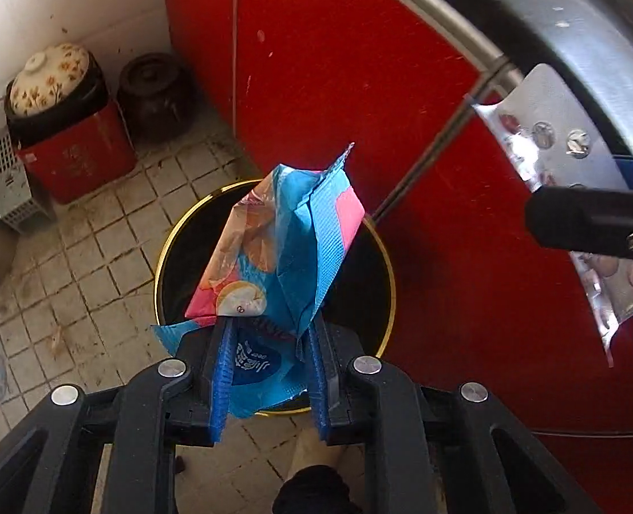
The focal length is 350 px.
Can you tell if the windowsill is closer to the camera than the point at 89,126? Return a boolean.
This image doesn't seem to have a windowsill in it.
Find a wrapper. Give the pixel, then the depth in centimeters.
281,255, 9.8 cm
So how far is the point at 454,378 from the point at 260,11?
64.0 cm
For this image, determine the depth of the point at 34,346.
66.1 cm
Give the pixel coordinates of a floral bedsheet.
I can't tell, because I don't see any floral bedsheet.
